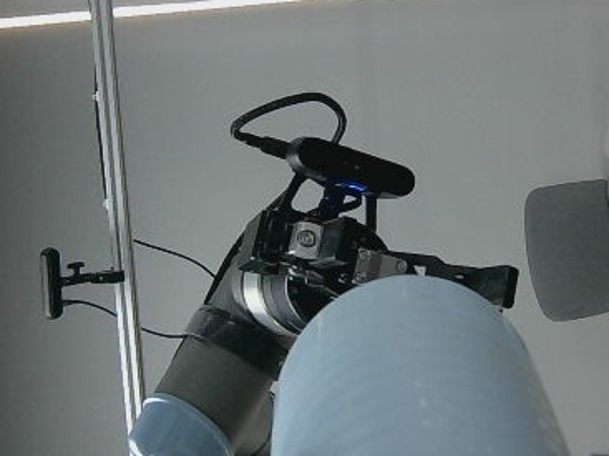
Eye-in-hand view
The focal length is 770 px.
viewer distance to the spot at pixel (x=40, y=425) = 2729 mm.
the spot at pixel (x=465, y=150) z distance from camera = 2480 mm.
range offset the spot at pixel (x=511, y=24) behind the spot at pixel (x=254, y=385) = 1865 mm.
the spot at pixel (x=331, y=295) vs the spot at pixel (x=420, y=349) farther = The spot at pixel (x=331, y=295).
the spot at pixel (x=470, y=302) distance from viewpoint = 183 mm.
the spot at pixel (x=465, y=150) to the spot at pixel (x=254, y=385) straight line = 2026 mm.
